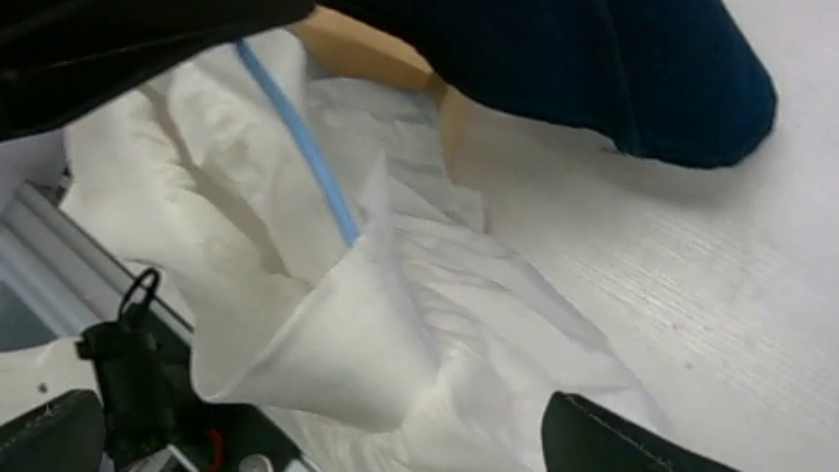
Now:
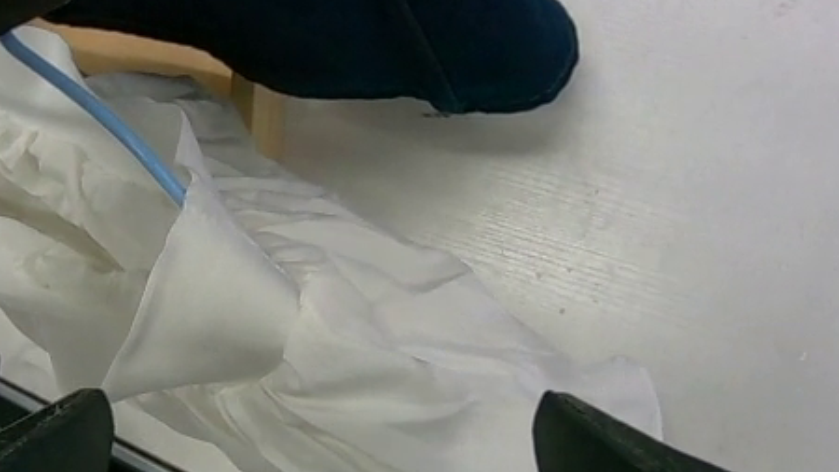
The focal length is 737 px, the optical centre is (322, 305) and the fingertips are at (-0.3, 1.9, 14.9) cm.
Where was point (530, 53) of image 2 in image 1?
[723, 117]
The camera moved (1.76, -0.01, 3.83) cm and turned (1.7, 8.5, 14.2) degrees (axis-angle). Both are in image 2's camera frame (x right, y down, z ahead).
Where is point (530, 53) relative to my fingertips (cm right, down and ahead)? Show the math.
In image 1: (723, 117)
Lens distortion: small
Corrected for the turn = (723, 117) rotated by (-1.7, -8.5, -14.2) degrees = (539, 77)
Parallax in y = 77 - 53 = 24 px
Pixels from centre = 77 - 305 = -228 px
Depth = (focal length * move down - pixels from centre * move ahead) / parallax = (737 * (-0.01) - (-228) * 3.83) / 24 = (-7.37 - (-873.24)) / 24 = 865.87 / 24 = 36.1 cm
Right of the camera = (x - centre x) * depth / focal length = (530 - 322) * 36.1 / 737 = 10.2 cm
Down from the camera = (y - centre y) * depth / focal length = (53 - 305) * 36.1 / 737 = -12.3 cm
From the fingertips = (right, down, depth) - fingertips = (10.2, -12.3, 36.1) - (-0.3, 1.9, 14.9) = (10.5, -14.2, 21.2) cm
If I closed now, would that point be between the fingertips? no
